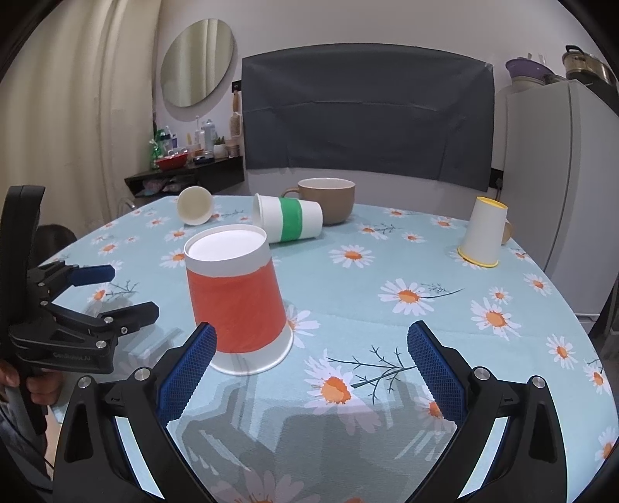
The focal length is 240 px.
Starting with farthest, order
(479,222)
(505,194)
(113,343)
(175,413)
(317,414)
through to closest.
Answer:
(505,194) > (479,222) > (317,414) > (113,343) > (175,413)

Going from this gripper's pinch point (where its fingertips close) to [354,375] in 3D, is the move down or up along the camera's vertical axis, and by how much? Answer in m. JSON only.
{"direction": "down", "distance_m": 0.047}

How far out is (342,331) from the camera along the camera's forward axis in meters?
0.192

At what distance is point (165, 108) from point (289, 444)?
5.452 ft

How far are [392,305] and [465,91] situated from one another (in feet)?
3.300

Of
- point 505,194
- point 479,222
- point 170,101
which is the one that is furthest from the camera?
point 170,101

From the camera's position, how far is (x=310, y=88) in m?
0.842

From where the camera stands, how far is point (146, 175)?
3.143 feet

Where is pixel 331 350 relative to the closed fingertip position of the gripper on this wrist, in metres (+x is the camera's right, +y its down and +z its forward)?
(0.017, 0.036, 0.046)

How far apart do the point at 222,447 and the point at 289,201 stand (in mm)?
290

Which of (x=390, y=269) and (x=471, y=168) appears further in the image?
(x=471, y=168)

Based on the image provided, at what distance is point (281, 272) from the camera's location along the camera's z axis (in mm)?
273

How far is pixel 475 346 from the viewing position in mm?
162

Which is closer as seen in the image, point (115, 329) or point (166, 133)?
point (115, 329)

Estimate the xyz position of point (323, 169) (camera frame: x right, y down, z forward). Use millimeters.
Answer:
(68, -387, 1001)

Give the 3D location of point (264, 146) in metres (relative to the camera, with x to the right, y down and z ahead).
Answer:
(-0.206, -0.531, 1.035)

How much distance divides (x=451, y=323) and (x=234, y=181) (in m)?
1.110

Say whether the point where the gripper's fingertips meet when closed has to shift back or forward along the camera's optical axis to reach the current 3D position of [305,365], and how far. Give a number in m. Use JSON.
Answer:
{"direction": "forward", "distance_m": 0.033}

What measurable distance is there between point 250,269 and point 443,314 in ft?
0.610

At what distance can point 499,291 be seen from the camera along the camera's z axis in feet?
0.745

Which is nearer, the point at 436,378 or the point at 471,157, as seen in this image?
the point at 436,378

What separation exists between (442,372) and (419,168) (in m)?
0.983

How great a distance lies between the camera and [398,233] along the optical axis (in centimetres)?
37.9

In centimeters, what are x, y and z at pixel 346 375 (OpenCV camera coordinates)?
(2.7, 8.4, 15.4)

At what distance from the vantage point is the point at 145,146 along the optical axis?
3.497 feet

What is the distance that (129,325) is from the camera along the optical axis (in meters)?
0.123

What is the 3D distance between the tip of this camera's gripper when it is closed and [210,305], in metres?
0.059
